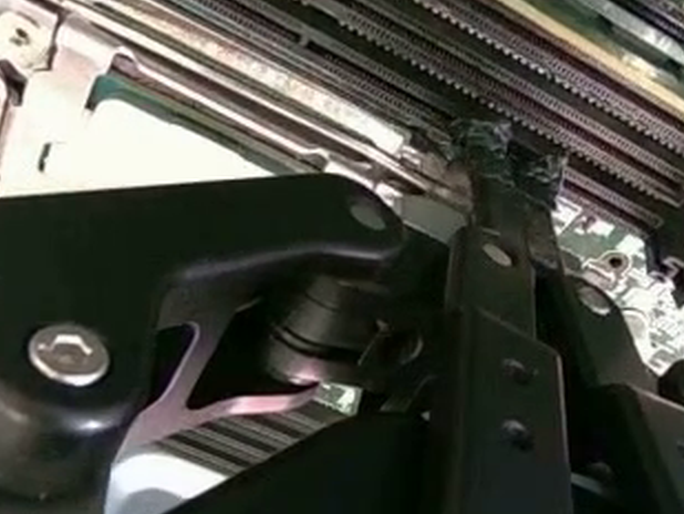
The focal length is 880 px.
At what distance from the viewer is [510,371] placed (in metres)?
0.090

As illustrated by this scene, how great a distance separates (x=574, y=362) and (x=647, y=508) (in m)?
0.028

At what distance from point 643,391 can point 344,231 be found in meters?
0.040

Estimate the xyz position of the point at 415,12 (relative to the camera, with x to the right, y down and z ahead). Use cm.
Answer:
(1.2, -3.8, 13.7)

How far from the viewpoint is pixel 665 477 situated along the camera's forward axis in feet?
0.269

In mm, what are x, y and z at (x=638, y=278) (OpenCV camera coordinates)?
(59, 4, 171)

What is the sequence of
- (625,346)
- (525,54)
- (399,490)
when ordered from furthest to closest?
1. (525,54)
2. (625,346)
3. (399,490)

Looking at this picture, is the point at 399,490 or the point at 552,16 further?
the point at 552,16

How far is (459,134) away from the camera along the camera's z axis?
150 millimetres

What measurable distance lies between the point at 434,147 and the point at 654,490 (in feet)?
0.278

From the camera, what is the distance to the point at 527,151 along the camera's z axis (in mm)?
150

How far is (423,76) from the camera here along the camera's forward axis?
0.477 feet

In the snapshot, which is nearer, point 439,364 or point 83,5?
point 439,364

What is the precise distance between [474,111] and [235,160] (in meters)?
0.044

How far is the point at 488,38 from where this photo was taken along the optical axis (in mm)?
138

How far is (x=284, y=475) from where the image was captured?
0.076m

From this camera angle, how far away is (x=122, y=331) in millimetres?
79

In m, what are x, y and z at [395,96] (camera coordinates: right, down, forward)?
(0.009, -0.027, 0.149)

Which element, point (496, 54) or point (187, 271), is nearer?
point (187, 271)

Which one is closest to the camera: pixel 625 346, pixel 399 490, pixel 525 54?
pixel 399 490

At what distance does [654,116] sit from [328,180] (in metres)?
0.058

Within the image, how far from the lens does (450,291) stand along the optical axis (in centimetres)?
10.6
